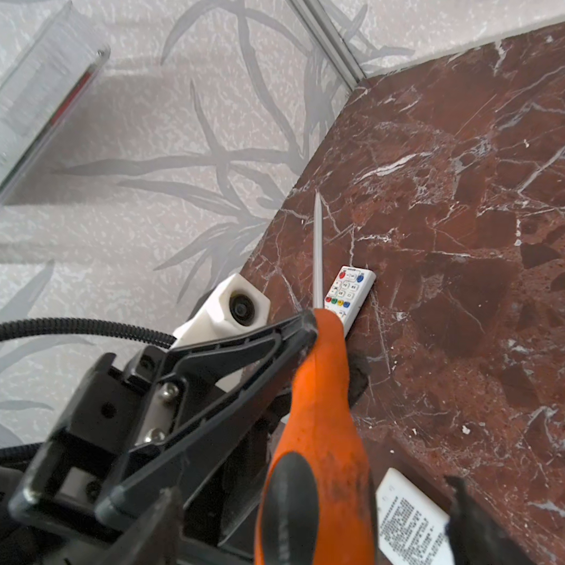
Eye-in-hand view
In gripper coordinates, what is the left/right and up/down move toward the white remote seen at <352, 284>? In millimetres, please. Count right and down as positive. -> [53, 77]
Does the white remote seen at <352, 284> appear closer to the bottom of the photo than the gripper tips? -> no
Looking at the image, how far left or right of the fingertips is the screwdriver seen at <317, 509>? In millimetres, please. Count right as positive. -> 3
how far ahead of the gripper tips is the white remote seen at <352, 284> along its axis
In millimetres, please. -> 315
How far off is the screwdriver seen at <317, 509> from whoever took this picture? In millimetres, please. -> 80
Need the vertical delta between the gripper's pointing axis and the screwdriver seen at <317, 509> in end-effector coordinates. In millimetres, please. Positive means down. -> -13
